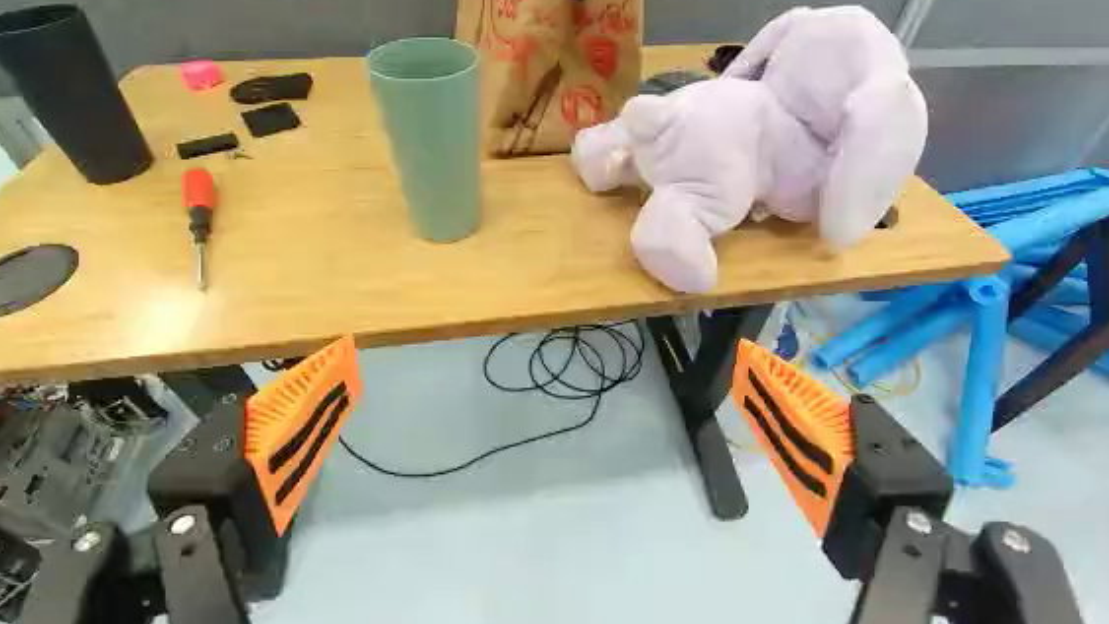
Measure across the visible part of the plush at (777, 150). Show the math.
Actual span ~ 24.9 cm
Endpoints: (630, 234), (910, 76)
Span in pixels = sqrt((910 - 630)**2 + (234 - 76)**2) = 322 px
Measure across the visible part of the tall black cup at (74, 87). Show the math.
Actual span ~ 8.5 cm
Endpoints: (35, 116), (107, 64)
Span in pixels = sqrt((107 - 35)**2 + (116 - 64)**2) = 89 px
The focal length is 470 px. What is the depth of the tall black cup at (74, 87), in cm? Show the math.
Distance from the camera = focal length * actual span / span in pixels = 470 * 8.5 / 89 = 44.9 cm
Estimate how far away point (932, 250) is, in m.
0.47
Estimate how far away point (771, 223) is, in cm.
48.7
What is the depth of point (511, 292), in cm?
41.5
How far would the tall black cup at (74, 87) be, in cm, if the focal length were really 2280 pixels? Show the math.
Distance from the camera = focal length * actual span / span in pixels = 2280 * 8.5 / 89 = 217.8 cm
